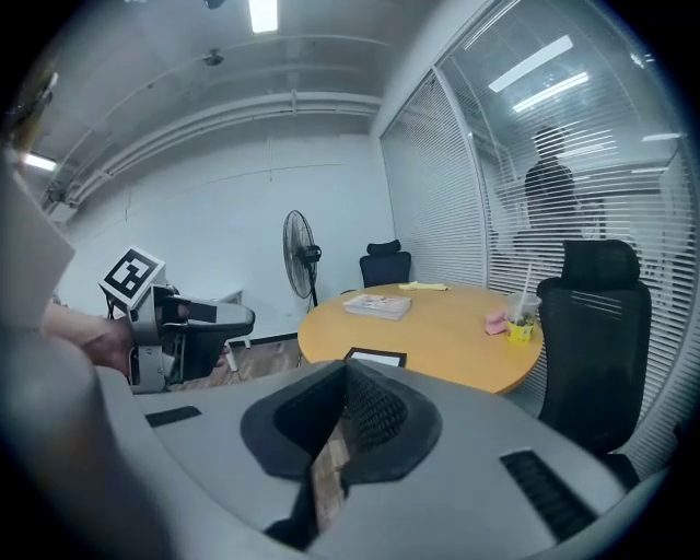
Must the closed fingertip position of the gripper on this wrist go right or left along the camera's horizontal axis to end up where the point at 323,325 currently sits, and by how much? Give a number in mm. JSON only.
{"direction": "left", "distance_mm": 97}

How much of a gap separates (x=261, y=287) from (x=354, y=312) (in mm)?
1540

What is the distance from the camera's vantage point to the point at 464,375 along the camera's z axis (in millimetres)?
280

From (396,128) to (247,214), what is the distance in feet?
6.236

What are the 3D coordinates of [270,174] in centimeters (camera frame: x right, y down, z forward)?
(-94.4, -122.9, 169.9)

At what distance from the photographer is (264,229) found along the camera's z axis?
1766 millimetres

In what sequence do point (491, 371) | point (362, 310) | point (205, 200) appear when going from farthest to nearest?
point (205, 200) > point (362, 310) > point (491, 371)

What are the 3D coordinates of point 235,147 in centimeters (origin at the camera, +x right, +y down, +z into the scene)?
(-145.6, -166.1, 154.6)

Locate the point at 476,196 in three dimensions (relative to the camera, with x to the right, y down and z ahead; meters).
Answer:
(0.760, -0.481, 0.791)

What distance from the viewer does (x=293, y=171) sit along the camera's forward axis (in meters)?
1.746

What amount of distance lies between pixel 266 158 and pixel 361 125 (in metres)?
1.361

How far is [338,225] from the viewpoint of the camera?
1908mm

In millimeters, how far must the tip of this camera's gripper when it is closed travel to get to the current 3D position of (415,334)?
456

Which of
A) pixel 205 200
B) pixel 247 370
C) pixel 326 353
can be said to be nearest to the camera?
pixel 326 353

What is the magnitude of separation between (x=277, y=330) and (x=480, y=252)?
217.9cm

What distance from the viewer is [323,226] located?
1.881 metres

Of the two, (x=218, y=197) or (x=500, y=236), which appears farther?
(x=218, y=197)

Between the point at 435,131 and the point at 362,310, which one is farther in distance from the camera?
the point at 435,131

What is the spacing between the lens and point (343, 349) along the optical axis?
1.512 feet

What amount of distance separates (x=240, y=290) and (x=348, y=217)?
1565mm

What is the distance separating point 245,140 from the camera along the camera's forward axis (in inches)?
61.44

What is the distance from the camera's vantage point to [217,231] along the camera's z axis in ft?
5.410

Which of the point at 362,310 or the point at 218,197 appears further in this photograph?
the point at 218,197

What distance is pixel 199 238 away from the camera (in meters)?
1.606

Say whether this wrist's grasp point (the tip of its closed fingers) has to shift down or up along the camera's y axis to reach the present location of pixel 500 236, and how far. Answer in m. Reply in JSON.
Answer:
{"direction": "up", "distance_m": 0.274}

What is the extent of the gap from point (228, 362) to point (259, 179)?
7.056 feet

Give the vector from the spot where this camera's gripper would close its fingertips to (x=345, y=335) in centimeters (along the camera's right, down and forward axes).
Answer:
(-0.7, 14.6, 43.5)
